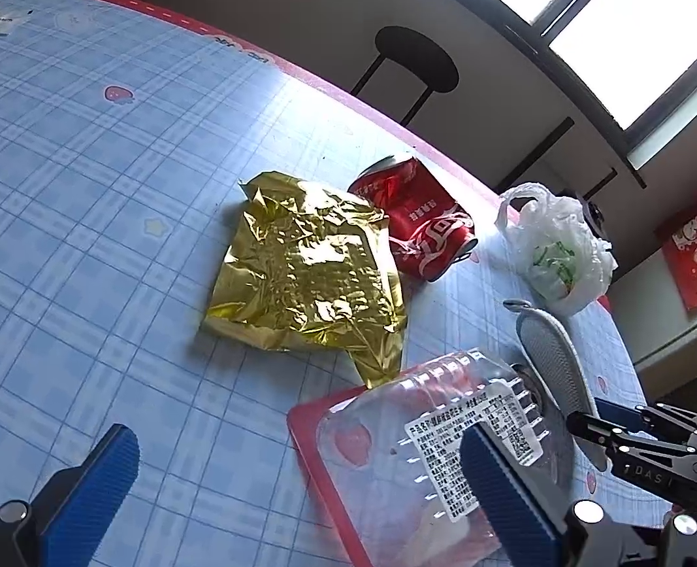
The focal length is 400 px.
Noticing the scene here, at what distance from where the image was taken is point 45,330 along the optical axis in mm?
147

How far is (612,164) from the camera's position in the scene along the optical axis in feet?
4.331

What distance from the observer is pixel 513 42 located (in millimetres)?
1011

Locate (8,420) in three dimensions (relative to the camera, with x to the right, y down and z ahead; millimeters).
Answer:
(-142, 55, 117)

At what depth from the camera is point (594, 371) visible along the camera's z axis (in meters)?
0.442

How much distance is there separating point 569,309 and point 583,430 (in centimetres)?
20.2

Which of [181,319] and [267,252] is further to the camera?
[267,252]

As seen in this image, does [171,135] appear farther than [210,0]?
No

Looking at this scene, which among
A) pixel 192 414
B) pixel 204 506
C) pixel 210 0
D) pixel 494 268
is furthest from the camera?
pixel 210 0

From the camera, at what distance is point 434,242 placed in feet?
0.953

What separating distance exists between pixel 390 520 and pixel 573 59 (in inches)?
63.55

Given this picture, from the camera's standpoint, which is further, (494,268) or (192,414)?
(494,268)

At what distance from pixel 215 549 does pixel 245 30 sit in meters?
1.240

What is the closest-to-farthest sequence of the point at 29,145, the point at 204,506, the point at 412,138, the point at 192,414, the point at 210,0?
the point at 204,506 < the point at 192,414 < the point at 29,145 < the point at 412,138 < the point at 210,0

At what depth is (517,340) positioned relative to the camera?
1.185 ft

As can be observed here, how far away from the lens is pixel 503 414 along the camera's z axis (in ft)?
0.636

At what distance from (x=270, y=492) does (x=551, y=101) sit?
1441mm

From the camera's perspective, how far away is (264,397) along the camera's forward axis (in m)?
0.195

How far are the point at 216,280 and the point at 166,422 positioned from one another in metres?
0.087

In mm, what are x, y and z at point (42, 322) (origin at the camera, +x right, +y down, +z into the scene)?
(-143, 16, 148)

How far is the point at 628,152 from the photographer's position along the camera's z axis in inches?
54.68

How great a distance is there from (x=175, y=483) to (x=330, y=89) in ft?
1.480

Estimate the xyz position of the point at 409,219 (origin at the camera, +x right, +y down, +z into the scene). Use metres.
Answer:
(0.048, -0.050, 0.310)
